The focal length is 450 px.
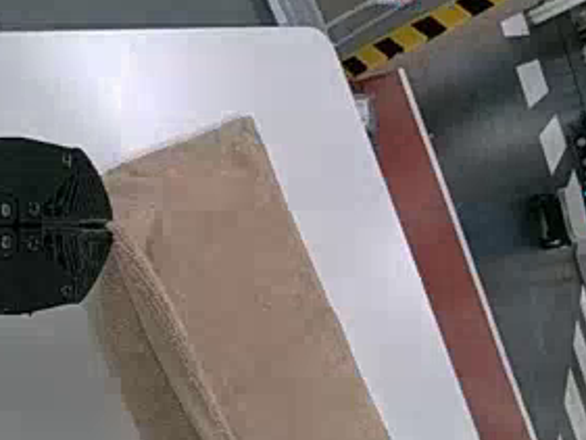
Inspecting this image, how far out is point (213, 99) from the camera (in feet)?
1.33

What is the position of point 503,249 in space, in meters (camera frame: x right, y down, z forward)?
(1.684, 0.236, 3.732)

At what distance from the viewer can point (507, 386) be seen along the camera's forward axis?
307.3cm

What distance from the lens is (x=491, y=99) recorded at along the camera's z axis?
15.090ft

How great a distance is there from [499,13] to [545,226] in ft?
10.78

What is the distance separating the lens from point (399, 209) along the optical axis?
96.86 inches

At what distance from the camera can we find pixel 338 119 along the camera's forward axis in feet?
1.84

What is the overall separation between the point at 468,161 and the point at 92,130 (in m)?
3.62

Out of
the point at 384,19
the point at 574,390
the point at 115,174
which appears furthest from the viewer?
the point at 574,390

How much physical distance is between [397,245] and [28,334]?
45.7 cm

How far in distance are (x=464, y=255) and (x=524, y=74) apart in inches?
168.62

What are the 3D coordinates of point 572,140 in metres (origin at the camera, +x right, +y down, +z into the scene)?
(4.682, -1.331, 7.882)

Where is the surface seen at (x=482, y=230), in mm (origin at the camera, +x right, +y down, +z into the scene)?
(1401, 79, 3444)

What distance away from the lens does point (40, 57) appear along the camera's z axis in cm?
29.0

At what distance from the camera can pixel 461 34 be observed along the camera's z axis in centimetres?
216.0

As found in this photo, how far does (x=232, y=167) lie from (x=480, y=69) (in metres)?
4.76

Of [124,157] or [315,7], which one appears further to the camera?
[315,7]

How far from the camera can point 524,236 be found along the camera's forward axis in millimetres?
4286

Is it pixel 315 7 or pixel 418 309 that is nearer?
pixel 418 309

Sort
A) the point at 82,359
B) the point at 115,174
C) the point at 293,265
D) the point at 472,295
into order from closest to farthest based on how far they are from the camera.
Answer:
the point at 82,359
the point at 115,174
the point at 293,265
the point at 472,295

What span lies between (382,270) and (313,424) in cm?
22.1

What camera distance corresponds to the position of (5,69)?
0.27 m

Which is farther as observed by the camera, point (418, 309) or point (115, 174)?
point (418, 309)
